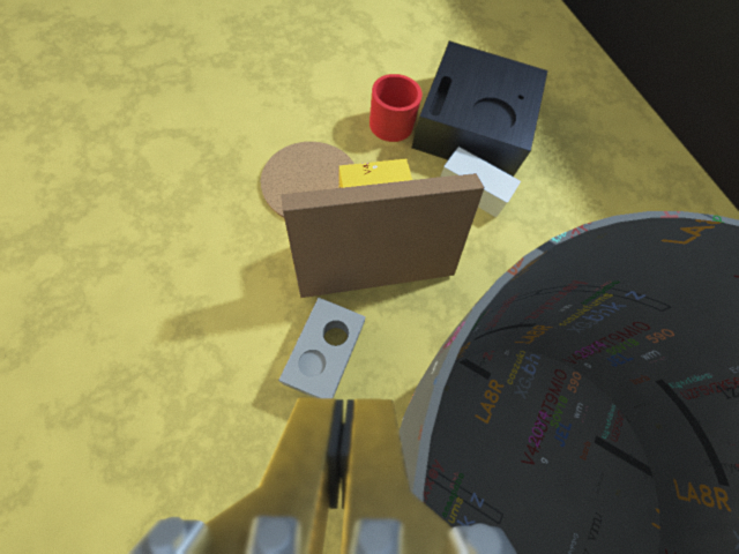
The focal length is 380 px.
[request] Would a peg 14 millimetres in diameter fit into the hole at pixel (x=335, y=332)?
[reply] Yes.
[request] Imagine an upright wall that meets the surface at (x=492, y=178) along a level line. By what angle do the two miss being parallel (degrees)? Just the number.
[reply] 90
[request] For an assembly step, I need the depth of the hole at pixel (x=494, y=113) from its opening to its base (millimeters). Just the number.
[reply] 5
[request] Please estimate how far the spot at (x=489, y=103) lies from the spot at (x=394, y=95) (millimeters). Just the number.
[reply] 100
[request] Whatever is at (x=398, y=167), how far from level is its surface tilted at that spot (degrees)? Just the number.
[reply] 0
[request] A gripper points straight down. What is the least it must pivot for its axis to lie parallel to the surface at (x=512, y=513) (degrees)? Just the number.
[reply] 90
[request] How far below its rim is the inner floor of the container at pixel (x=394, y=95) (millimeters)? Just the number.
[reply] 42
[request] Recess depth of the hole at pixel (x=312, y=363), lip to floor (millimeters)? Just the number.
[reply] 3
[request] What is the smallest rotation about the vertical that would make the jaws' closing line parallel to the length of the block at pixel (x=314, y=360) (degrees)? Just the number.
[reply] 70
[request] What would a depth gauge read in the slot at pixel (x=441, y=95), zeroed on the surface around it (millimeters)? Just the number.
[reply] 14
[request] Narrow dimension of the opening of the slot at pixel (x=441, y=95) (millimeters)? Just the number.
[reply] 11
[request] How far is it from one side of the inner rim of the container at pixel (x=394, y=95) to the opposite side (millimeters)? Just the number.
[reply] 43
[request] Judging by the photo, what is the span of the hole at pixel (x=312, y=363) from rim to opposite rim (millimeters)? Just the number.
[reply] 21
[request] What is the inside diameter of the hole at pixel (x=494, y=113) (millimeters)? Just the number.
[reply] 45
